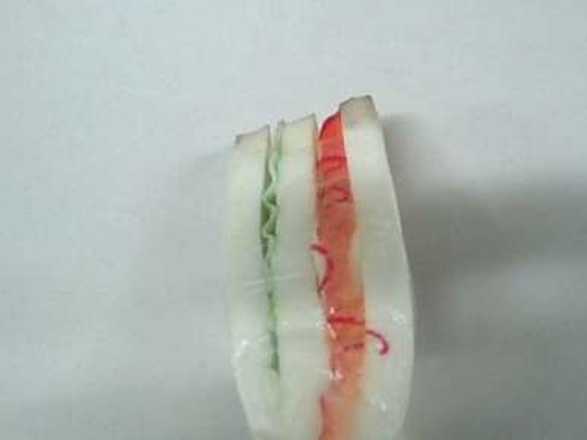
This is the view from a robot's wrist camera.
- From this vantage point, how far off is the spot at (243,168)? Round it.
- 0.19 meters
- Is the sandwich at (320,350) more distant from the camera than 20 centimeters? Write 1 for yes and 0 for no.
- 0
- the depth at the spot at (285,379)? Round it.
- 0.14 meters
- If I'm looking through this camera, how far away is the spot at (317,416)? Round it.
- 0.14 meters
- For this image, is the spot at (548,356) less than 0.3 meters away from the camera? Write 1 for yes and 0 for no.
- 1
